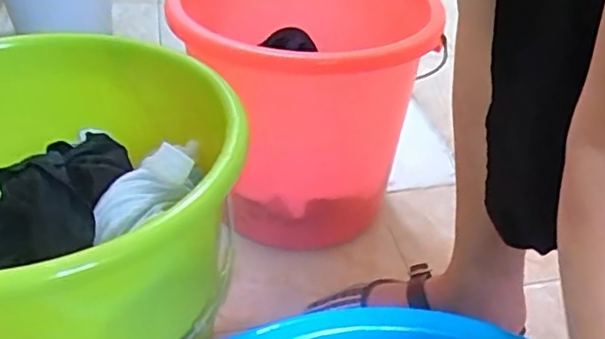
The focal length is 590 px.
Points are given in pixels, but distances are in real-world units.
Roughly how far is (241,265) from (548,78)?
44.5 cm

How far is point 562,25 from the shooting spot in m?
0.408

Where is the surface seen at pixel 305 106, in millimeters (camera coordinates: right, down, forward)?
(3, -63, 600)

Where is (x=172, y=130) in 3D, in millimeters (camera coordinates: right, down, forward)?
(-120, -37, 561)

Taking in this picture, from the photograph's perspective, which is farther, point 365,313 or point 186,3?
point 186,3

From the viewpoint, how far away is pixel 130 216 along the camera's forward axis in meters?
0.467

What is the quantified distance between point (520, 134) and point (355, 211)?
1.001 feet

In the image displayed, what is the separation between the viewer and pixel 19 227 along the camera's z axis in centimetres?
45.4

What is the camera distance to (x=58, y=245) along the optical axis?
0.453 m

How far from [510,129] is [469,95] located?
2.15 inches

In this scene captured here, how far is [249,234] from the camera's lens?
748 mm

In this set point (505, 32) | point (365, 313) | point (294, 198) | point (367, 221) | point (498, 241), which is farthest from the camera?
point (367, 221)

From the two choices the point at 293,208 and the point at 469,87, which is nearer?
the point at 469,87

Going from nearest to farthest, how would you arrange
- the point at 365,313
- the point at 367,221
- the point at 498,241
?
1. the point at 365,313
2. the point at 498,241
3. the point at 367,221

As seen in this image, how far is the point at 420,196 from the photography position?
2.880 ft

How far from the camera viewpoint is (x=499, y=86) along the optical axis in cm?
45.4

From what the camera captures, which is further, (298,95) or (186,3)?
(186,3)

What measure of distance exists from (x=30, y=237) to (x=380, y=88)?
352 mm

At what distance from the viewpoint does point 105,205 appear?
47.6 centimetres

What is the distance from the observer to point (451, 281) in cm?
64.4

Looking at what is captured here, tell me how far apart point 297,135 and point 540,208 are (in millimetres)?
262

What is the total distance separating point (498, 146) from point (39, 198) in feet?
1.188

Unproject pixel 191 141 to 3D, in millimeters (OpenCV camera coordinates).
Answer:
(-103, -26, 560)
